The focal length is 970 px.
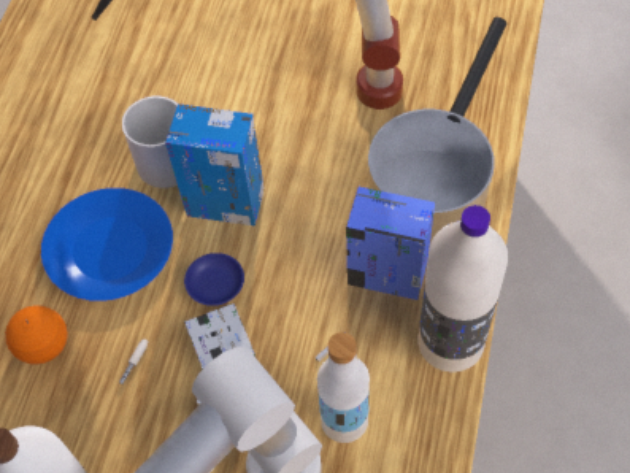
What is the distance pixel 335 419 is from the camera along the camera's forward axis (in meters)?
1.142

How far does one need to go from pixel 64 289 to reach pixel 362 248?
406mm

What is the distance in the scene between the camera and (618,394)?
2181 mm

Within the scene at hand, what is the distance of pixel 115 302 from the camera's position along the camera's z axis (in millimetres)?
1324

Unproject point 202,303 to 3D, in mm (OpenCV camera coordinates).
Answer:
(-149, 90, 1299)

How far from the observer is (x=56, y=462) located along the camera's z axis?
95.8 cm

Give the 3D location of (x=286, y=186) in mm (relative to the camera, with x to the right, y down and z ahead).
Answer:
(-40, -72, 1408)

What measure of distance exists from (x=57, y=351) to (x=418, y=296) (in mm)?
471

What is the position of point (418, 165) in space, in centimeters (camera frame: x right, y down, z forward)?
(15.0, -10.3, 141.3)

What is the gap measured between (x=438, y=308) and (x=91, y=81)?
704 mm

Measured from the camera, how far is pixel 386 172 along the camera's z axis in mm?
1409

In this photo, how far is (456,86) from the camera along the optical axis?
1.490 metres

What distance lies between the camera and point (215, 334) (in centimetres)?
126.2

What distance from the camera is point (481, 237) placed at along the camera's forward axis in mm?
1015

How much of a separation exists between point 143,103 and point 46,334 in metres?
0.350

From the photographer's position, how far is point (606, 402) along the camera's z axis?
2.172 meters
